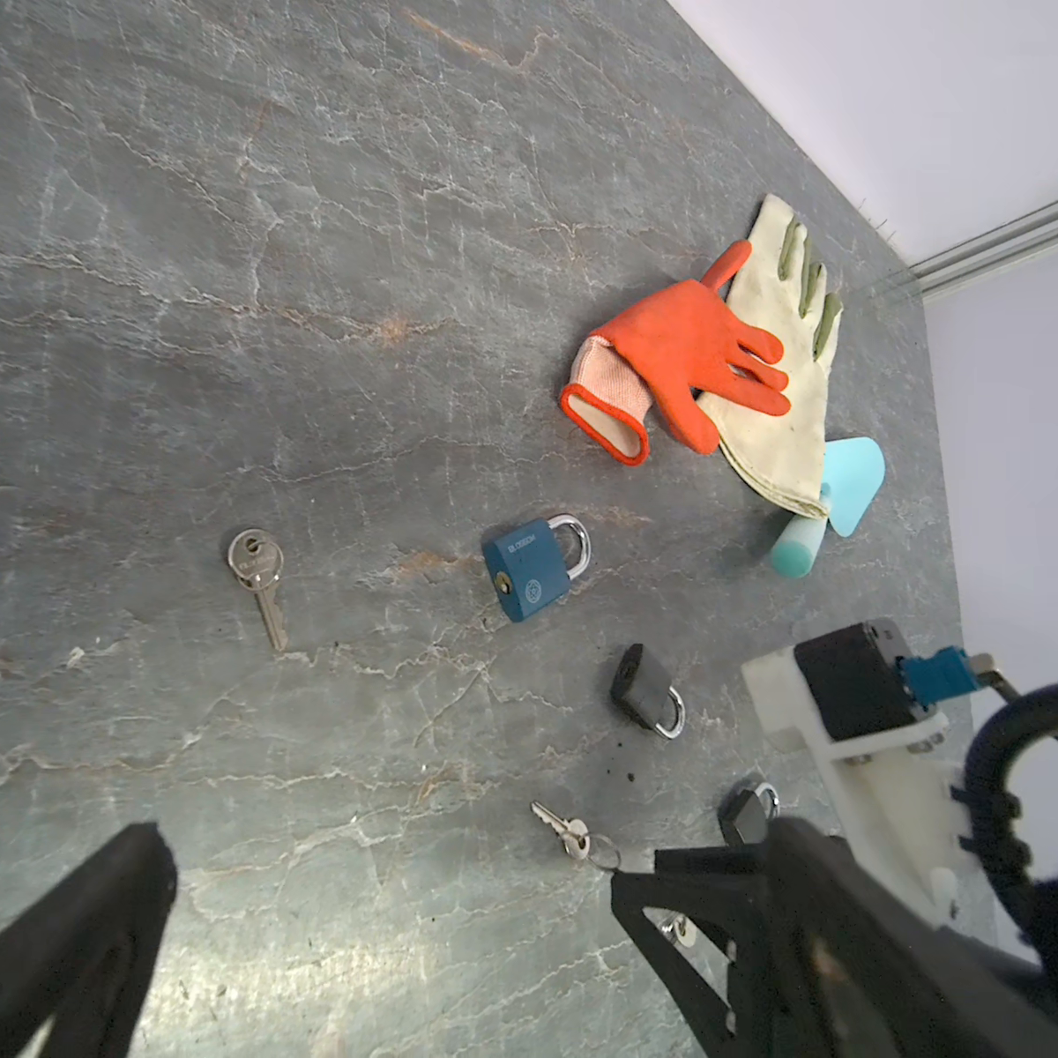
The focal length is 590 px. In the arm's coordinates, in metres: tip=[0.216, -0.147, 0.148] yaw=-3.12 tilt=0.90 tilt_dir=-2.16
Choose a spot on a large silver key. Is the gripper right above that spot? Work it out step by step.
Large silver key: pixel (257, 571)
Where the gripper would land: (212, 763)
Error right in the image ≈ 0.010 m
Error up in the image ≈ 0.062 m
Image right, in the arm's axes = (cos(yaw), sin(yaw)) = (cos(-3.12), sin(-3.12)) = (-1.000, -0.022)
Image up, in the arm's axes = (-sin(yaw), cos(yaw)) = (0.022, -1.000)
Move = error right · image right + error up · image up = 0.010 · (-1.000, -0.022) + 0.062 · (0.022, -1.000) = (-0.009, -0.062) m
Goal = tip + move = (0.216, -0.147) + (-0.009, -0.062) = (0.207, -0.209) m
Length of the move = √((-0.009)² + (-0.062)²) = 0.063 m
Lined up (within 0.02 m)? 0.063 ≥ 0.02, so no
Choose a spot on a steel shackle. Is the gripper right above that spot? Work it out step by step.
Steel shackle: pixel (585, 547)
Where the gripper would land: (212, 763)
Error right in the image ≈ 0.174 m
Error up in the image ≈ 0.085 m
Image right, in the arm's axes = (cos(yaw), sin(yaw)) = (cos(-3.12), sin(-3.12)) = (-1.000, -0.022)
Image up, in the arm's axes = (-sin(yaw), cos(yaw)) = (0.022, -1.000)
Move = error right · image right + error up · image up = 0.174 · (-1.000, -0.022) + 0.085 · (0.022, -1.000) = (-0.172, -0.089) m
Goal = tip + move = (0.216, -0.147) + (-0.172, -0.089) = (0.044, -0.236) m
Length of the move = √((-0.172)² + (-0.089)²) = 0.194 m
Lined up (within 0.02 m)? 0.194 ≥ 0.02, so no
